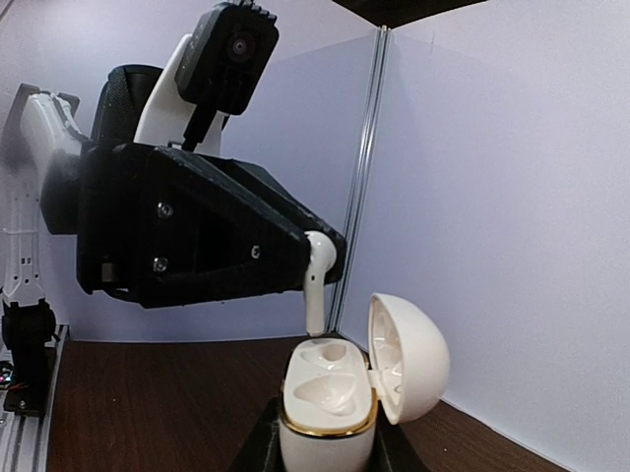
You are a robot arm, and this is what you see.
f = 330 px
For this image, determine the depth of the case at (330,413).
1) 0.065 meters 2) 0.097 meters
1
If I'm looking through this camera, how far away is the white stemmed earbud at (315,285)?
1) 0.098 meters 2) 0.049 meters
1
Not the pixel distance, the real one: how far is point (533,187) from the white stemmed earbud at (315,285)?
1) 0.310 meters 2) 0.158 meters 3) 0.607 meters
3
